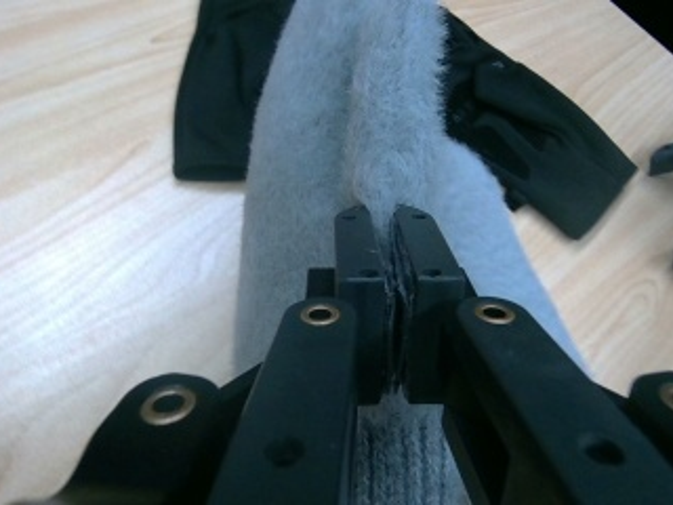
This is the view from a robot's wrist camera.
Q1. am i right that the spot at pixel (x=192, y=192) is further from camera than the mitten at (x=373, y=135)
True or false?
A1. True.

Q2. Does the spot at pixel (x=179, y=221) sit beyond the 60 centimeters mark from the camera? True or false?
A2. False.

